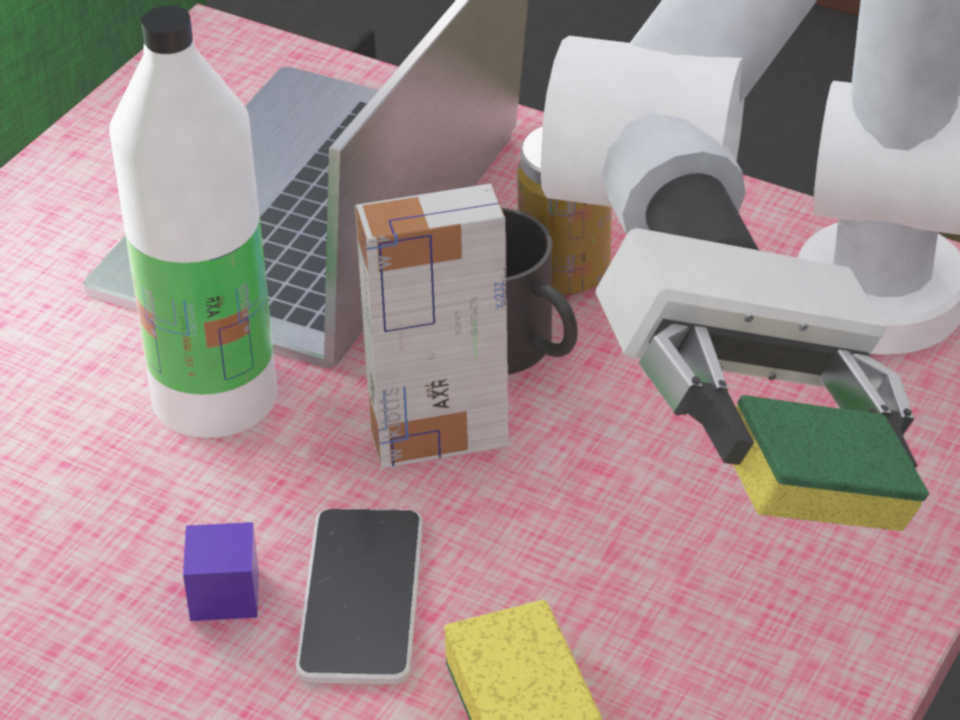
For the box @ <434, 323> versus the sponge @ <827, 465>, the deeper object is the box.
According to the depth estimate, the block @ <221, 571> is 1.43 meters from the camera.
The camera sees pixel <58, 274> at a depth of 1.72 meters.
